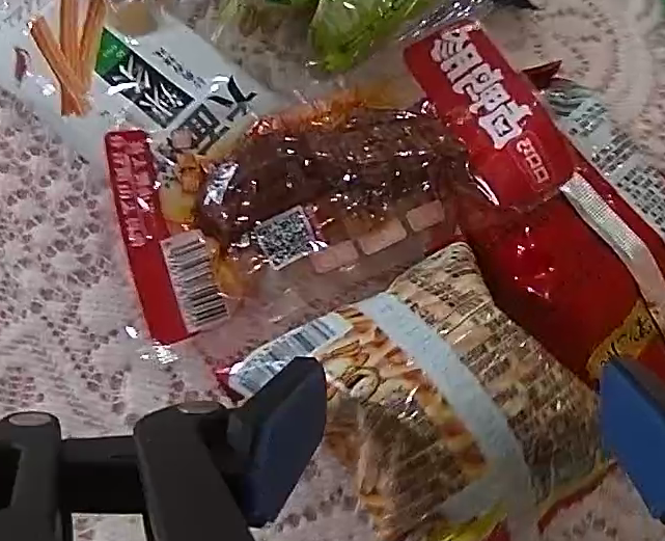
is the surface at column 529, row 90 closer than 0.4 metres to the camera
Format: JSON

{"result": true}

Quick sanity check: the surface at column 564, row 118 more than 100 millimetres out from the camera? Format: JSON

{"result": true}

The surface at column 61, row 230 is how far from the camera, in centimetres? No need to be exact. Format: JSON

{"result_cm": 22}

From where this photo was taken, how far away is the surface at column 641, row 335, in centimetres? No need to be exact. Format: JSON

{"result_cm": 22}

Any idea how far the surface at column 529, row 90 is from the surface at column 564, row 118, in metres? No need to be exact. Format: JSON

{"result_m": 0.02}

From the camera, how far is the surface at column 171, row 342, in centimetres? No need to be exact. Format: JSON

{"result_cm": 21}

